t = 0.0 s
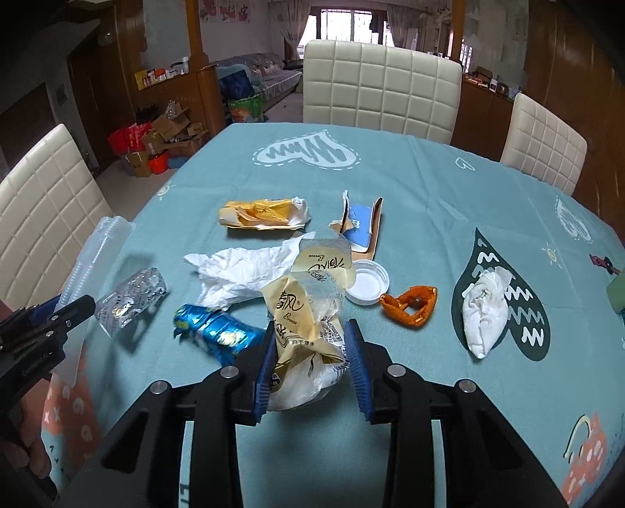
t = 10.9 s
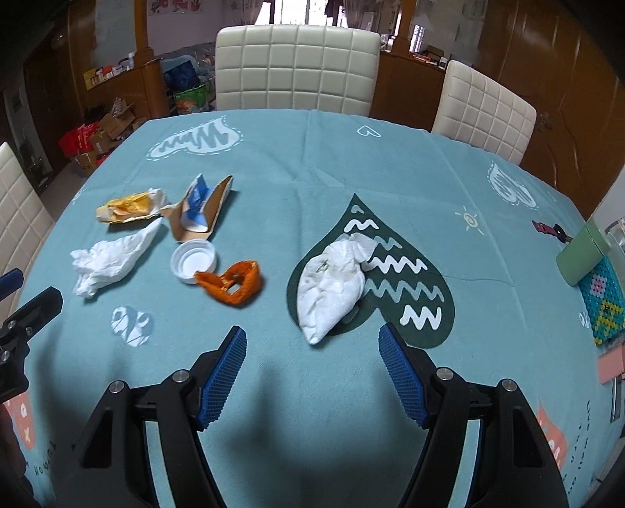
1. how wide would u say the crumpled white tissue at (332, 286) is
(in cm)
4.8
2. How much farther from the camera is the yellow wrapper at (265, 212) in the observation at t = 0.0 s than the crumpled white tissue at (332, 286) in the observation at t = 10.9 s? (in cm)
6.7
